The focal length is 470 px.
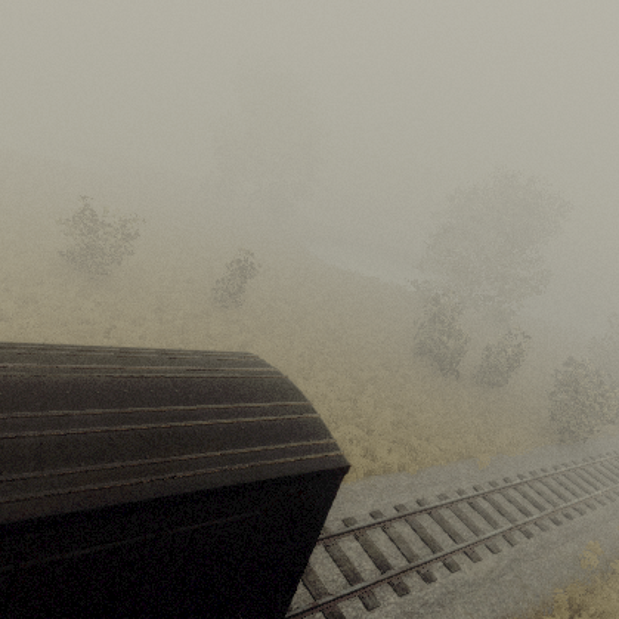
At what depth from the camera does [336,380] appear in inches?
882

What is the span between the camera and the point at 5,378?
6208 millimetres

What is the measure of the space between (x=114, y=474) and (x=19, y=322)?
15.1m

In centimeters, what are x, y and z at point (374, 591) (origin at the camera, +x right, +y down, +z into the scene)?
(159, 666, 1128)

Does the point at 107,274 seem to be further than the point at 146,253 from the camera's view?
No

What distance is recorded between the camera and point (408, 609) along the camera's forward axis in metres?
11.1

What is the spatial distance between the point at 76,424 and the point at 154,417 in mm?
890

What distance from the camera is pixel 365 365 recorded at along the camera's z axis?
84.1ft

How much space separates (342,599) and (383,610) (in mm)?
1036

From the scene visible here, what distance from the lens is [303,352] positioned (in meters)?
24.7

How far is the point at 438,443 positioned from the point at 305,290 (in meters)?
17.9

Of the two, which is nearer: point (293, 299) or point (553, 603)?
point (553, 603)

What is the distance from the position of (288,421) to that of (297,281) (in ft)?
99.4

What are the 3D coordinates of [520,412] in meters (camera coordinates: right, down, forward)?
(12.92, 6.30, 27.58)

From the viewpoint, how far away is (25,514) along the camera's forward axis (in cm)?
479

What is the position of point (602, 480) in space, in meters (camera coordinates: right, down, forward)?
(13.60, 7.96, 20.64)

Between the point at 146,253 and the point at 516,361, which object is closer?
the point at 516,361

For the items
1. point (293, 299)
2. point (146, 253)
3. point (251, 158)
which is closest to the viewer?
point (146, 253)

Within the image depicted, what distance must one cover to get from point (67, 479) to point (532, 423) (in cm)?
2571

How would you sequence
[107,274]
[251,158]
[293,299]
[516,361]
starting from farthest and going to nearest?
[251,158], [293,299], [516,361], [107,274]
